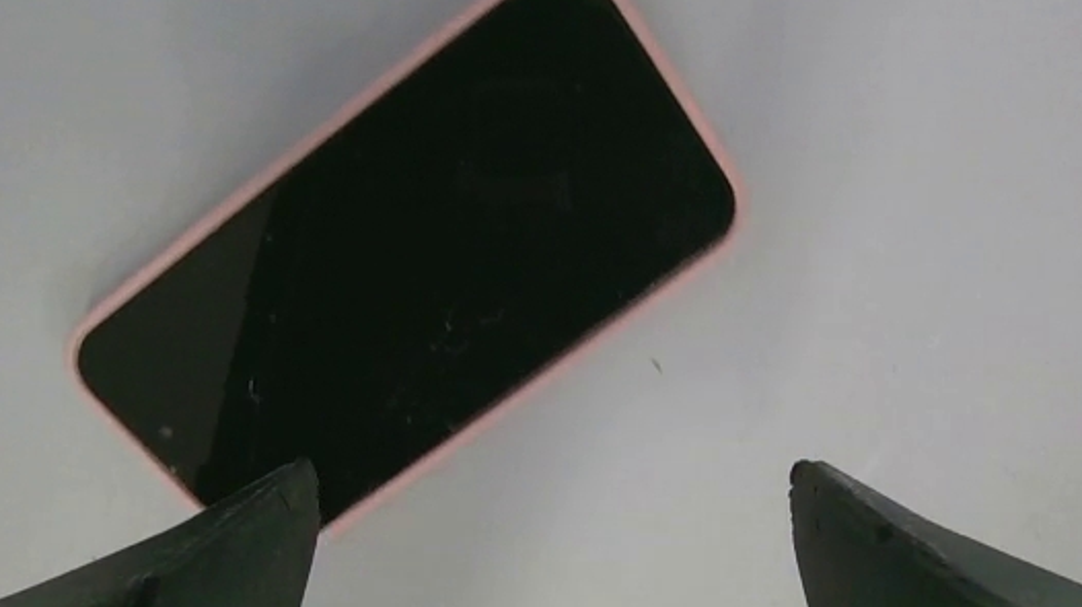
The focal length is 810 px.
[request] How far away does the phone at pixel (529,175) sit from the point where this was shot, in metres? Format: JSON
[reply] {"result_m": 0.196}
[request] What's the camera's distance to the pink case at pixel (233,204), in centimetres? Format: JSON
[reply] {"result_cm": 19.5}
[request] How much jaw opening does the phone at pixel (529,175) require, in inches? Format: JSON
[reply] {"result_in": 3.2}
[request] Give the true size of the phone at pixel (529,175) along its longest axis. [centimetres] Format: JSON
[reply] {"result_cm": 16.4}
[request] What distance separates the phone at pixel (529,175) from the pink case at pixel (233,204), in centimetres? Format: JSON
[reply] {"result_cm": 7.2}
